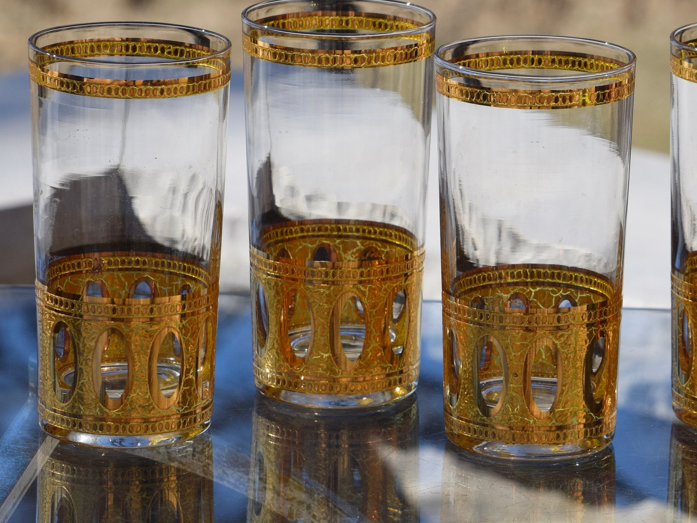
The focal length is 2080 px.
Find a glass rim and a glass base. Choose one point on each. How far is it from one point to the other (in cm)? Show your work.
Glass rim: at (131, 24), depth ≈ 72.8 cm
Glass base: at (123, 438), depth ≈ 72.6 cm
Offset in the image plane ≈ 14.5 cm
Depth offset = 72.8 - 72.6 = 0.2 cm
Distance = √(offset in the image plane² + depth offset²) = √(14.5² + 0.2²) = 14.5 cm
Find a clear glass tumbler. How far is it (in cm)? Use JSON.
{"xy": [126, 226], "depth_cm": 71.1}
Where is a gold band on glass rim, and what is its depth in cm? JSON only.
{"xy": [129, 51], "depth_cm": 72.9}
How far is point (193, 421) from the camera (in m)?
0.730
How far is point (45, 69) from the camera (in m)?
0.694
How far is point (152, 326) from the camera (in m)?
0.711
